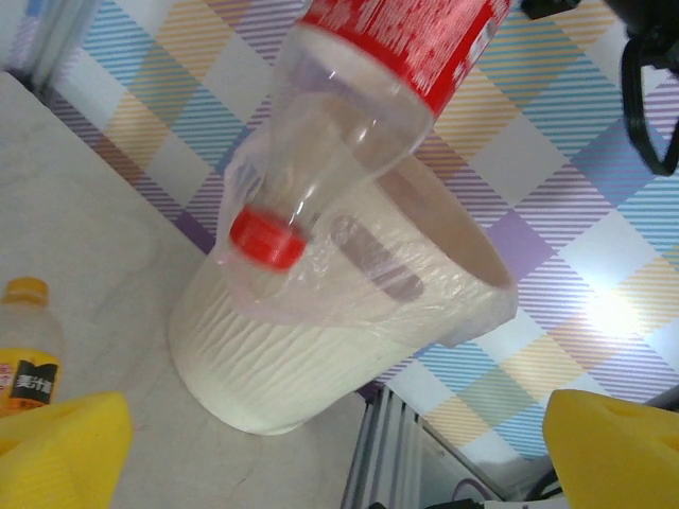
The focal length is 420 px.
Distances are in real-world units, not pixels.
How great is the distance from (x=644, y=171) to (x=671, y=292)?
6.80 inches

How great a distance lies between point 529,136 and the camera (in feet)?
1.714

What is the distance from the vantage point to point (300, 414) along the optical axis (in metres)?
0.440

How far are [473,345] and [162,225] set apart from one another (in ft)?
1.622

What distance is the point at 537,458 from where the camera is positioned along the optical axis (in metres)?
0.684

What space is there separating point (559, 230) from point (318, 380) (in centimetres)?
38.6

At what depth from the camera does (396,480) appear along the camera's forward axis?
0.556m

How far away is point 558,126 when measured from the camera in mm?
510

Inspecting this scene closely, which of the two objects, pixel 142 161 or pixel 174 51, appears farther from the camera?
pixel 142 161

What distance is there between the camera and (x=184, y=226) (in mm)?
687

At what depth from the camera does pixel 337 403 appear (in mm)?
586

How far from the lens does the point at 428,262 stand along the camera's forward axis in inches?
11.94

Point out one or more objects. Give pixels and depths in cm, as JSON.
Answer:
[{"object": "cream bin", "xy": [318, 350], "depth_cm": 36.5}]

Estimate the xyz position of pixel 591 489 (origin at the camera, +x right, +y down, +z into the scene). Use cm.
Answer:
(4.9, 4.4, 7.8)

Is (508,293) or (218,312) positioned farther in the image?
(218,312)

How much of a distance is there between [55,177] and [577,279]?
696mm

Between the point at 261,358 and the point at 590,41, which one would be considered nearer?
the point at 261,358

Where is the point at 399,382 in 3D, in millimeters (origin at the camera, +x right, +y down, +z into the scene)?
(110, 211, 693)
